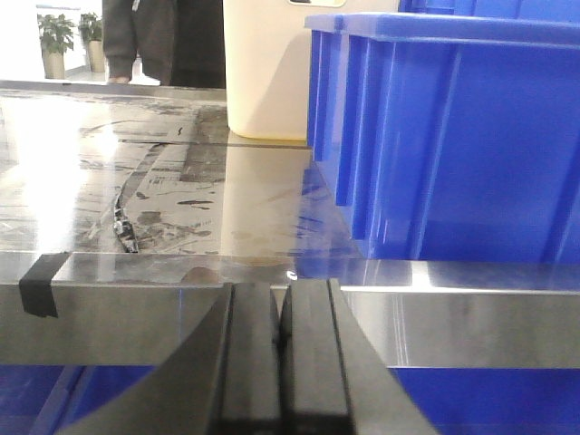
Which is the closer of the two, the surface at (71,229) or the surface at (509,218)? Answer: The surface at (509,218)
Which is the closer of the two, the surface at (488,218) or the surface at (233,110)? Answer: The surface at (488,218)
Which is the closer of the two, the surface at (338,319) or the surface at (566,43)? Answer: The surface at (338,319)
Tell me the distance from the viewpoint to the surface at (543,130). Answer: Around 28.1 centimeters
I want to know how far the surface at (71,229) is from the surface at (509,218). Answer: Around 32.2 centimeters
